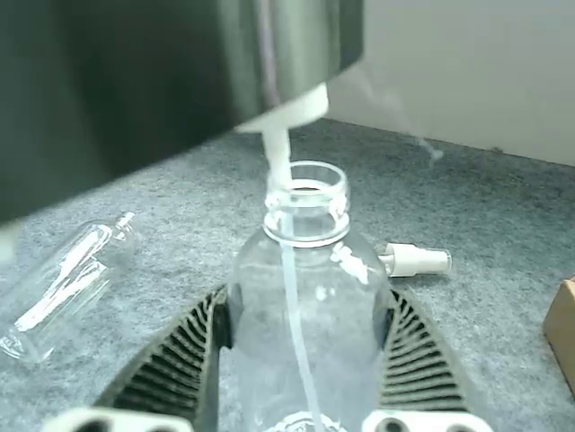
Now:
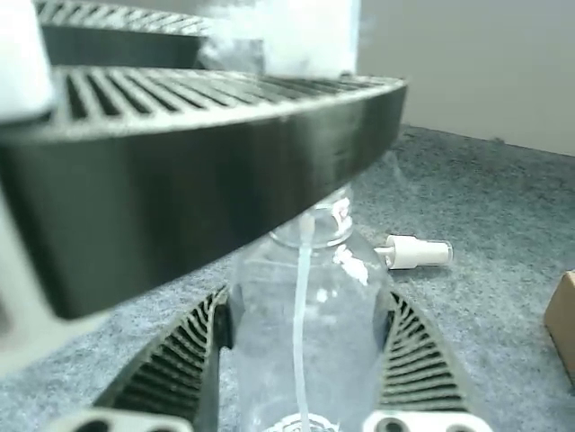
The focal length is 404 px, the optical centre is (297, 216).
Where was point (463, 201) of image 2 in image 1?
[461, 209]
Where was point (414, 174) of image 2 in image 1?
[413, 182]
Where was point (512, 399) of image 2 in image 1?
[511, 407]
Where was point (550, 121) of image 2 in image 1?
[547, 131]
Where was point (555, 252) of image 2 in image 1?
[554, 261]
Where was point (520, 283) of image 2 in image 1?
[519, 291]
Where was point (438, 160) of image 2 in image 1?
[437, 169]
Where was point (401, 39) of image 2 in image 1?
[400, 50]
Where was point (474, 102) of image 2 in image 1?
[473, 112]
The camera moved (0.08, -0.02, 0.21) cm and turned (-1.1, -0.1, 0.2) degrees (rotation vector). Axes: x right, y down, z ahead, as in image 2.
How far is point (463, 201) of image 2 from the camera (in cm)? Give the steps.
Same point in image 1: (461, 209)
Lens distortion: small
Without the rotation = (461, 209) rotated by (1.1, 0.1, -0.2) degrees = (462, 201)
Shift in x = 462 - 463 = -1 px, too small to triangulate
Estimated depth ≈ 34.1 cm
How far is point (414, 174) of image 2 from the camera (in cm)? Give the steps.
Same point in image 1: (413, 182)
Lens distortion: small
Without the rotation = (413, 182) rotated by (1.1, 0.1, -0.2) degrees = (414, 174)
Shift in x = 414 - 414 = 0 px, too small to triangulate
Estimated depth ≈ 37.3 cm
